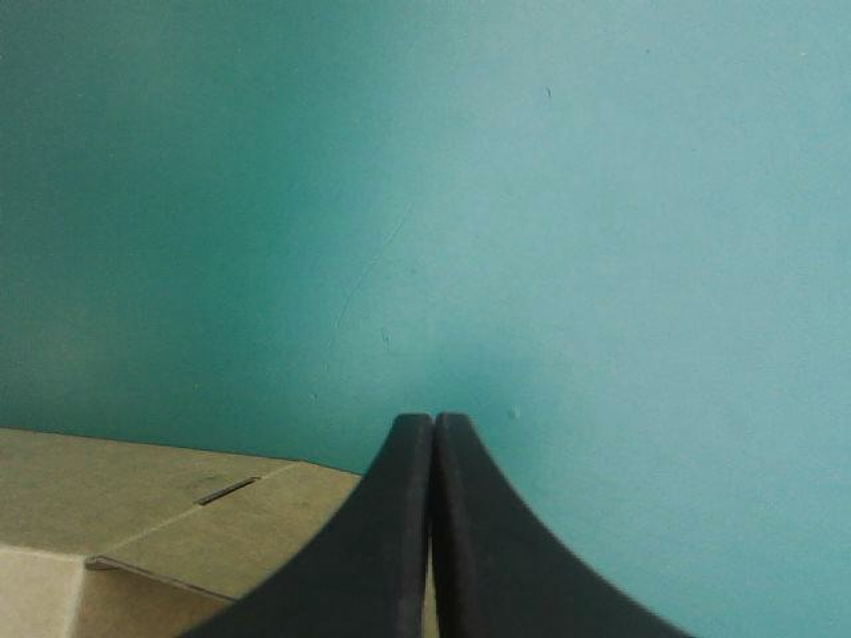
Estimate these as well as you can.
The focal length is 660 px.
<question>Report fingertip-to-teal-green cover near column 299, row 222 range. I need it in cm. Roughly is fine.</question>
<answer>24 centimeters</answer>
